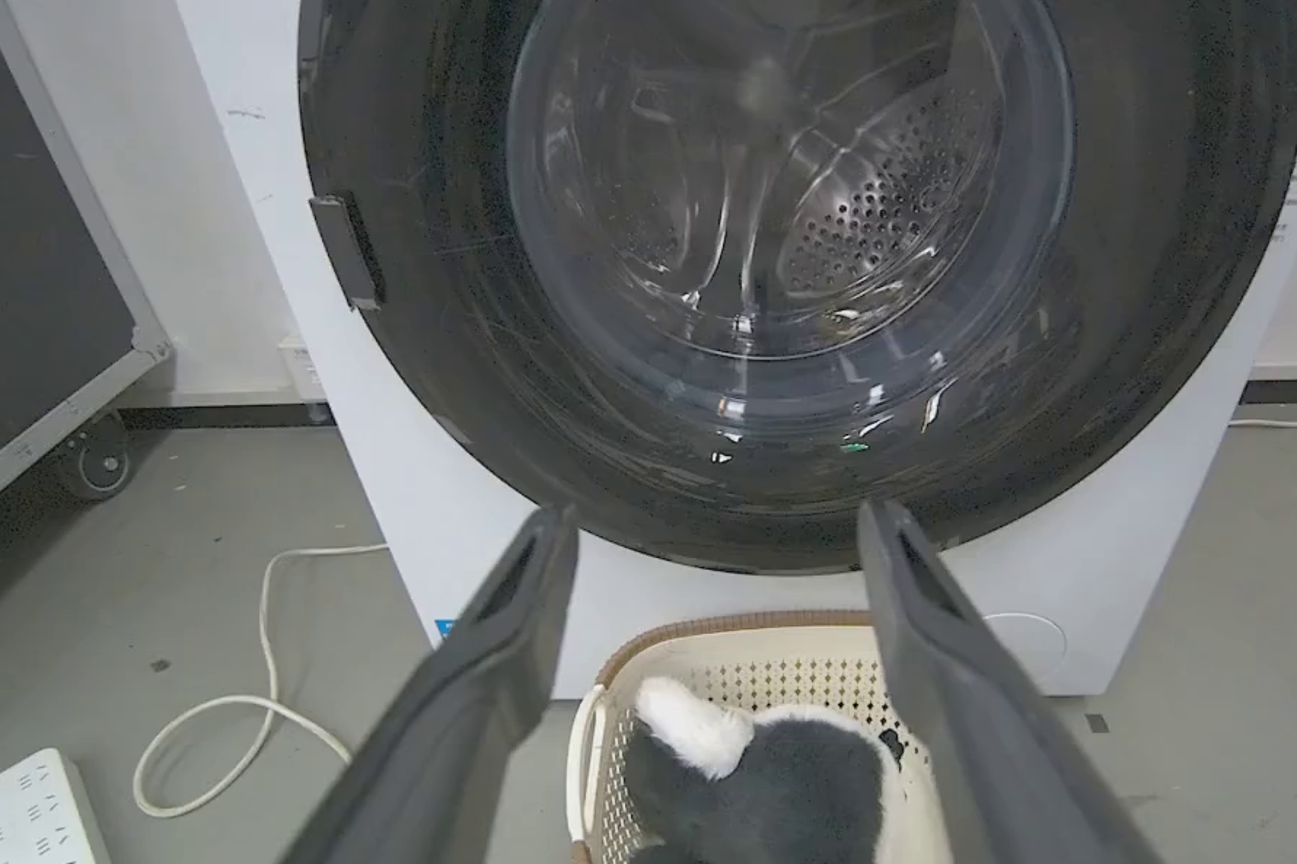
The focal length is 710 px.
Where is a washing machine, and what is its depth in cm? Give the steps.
Pixel: (759, 249)
Opposite edges: (302, 335), (1261, 335)
Size in pixels = 1261 - 302 = 959 px
True size ~ 59.5 cm
Distance from the camera = focal length * true size / size in pixels = 710 * 59.5 / 959 = 44.1 cm
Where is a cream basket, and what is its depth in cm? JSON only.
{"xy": [773, 657], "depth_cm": 58.7}
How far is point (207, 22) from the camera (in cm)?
34.2
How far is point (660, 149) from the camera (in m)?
0.406
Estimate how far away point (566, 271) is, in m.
0.434
